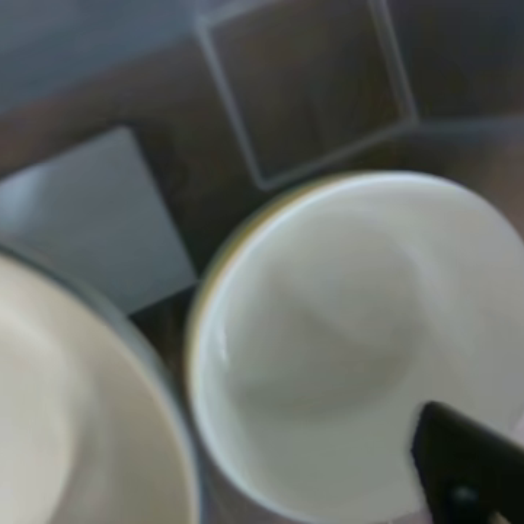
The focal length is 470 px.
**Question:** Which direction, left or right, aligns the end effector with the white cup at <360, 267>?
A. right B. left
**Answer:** A

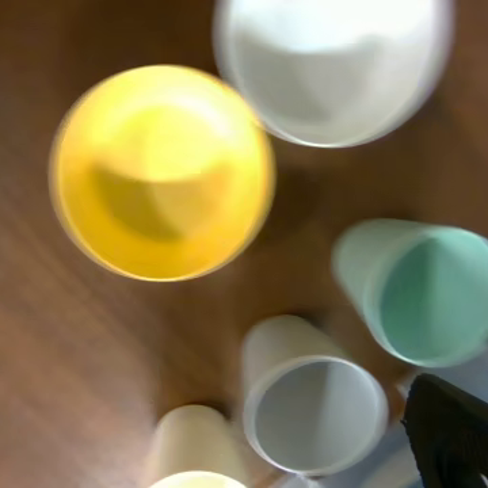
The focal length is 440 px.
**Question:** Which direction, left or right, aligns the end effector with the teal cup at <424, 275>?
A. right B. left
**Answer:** A

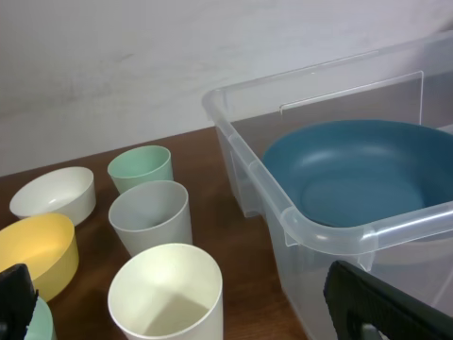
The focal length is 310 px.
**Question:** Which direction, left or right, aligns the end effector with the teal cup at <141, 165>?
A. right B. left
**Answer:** B

